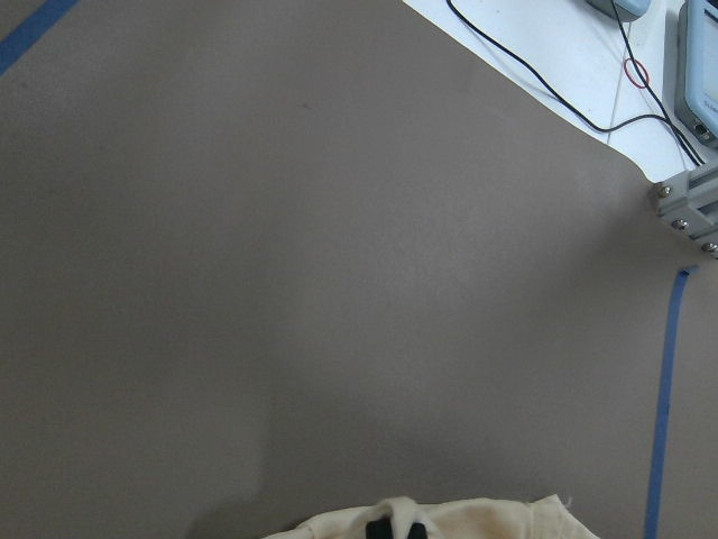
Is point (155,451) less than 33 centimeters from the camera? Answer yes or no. yes
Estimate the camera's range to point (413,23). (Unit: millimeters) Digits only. 337
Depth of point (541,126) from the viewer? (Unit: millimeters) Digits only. 358
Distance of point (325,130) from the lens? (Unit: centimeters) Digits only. 28.2
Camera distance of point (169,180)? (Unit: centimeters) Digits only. 23.7
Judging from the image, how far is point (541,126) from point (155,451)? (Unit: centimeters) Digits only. 30.7
